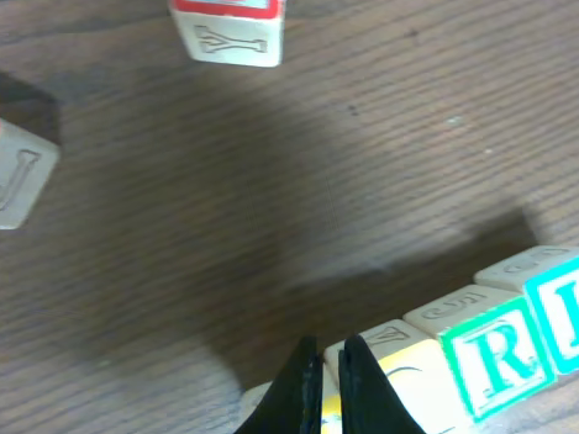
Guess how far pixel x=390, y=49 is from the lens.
About 5.7 inches
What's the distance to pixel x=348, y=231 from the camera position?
About 5.5 inches
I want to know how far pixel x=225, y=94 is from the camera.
About 5.5 inches
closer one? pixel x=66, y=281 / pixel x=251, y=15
Pixel x=251, y=15
